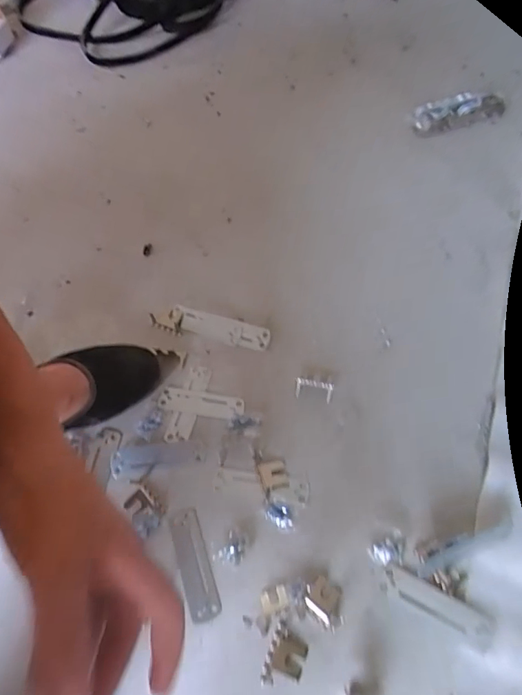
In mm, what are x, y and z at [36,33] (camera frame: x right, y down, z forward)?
(-501, -702, 1009)

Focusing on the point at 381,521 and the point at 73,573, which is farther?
the point at 381,521

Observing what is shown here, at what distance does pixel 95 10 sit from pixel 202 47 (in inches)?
17.09

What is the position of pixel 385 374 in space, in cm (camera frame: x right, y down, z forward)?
(14.1, 3.1, 51.3)

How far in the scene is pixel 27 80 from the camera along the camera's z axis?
3.067 ft

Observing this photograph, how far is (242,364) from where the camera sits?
527mm

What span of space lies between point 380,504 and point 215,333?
0.267 m

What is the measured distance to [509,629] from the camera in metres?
0.370

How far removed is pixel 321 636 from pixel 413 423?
0.721 ft

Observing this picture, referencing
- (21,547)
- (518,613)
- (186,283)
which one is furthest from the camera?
(186,283)

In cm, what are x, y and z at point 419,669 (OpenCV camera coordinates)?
(12.8, 26.0, 36.5)

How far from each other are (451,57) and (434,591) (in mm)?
903

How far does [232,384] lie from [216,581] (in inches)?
7.87

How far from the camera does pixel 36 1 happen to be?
119.3 centimetres

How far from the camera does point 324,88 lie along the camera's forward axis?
83.0 centimetres

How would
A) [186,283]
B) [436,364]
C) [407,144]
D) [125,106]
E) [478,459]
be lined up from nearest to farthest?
[478,459], [436,364], [186,283], [407,144], [125,106]

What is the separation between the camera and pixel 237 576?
0.409 metres

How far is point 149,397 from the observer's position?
497 millimetres

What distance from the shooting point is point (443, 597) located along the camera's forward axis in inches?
15.27

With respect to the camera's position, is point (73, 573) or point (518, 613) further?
point (518, 613)

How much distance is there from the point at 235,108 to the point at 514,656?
92.2cm

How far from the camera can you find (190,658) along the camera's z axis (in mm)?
380

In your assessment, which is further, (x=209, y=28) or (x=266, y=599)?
(x=209, y=28)
